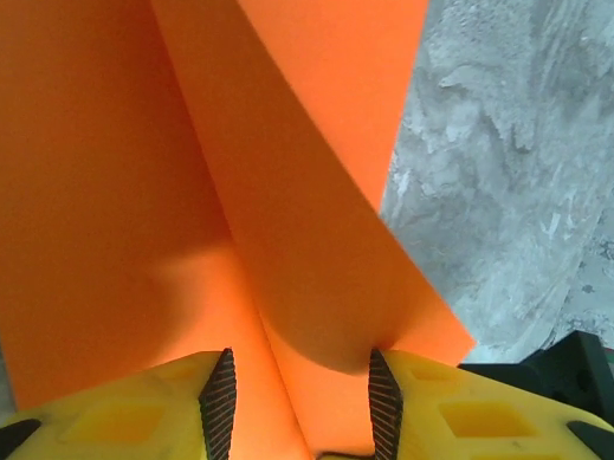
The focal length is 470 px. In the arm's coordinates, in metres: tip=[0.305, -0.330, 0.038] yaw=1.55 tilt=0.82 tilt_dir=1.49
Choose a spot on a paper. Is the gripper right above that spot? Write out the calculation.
Paper: at (88, 151)
Where the gripper would land: (227, 319)
Gap right in the image ≈ -0.022 m
Gap up in the image ≈ 0.049 m
Image right, in the arm's axes = (cos(yaw), sin(yaw)) = (cos(1.55), sin(1.55)) = (0.021, 1.000)
Image up, in the arm's axes = (-sin(yaw), cos(yaw)) = (-1.000, 0.021)
Move = gap right · image right + gap up · image up = -0.022 · (0.021, 1.000) + 0.049 · (-1.000, 0.021) = (-0.049, -0.021) m
Target = tip + move = (0.305, -0.330) + (-0.049, -0.021) = (0.256, -0.351) m
Length of the move = √((-0.049)² + (-0.021)²) = 0.053 m
Lined up (within 0.02 m)? 0.053 ≥ 0.02, so no
